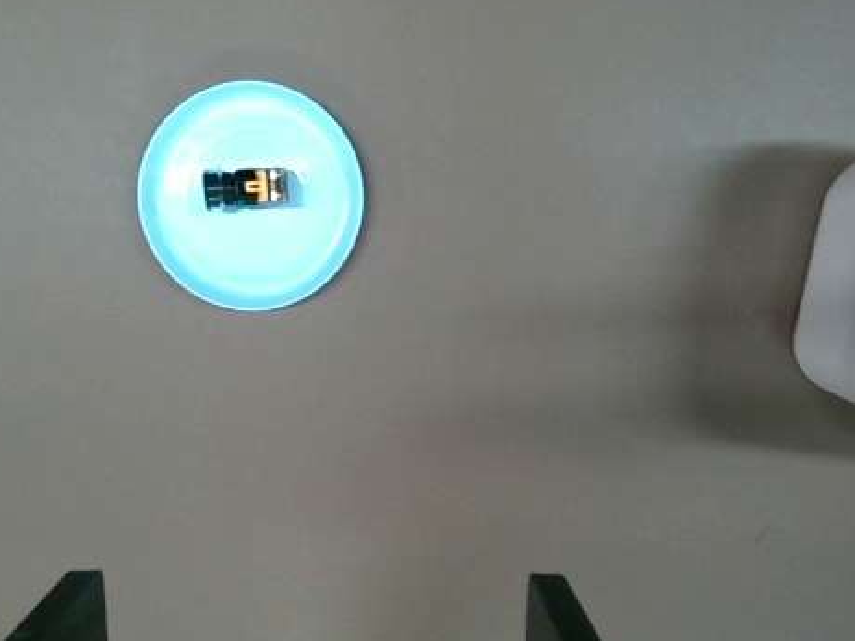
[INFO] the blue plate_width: 0.18m
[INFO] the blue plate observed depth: 0.60m
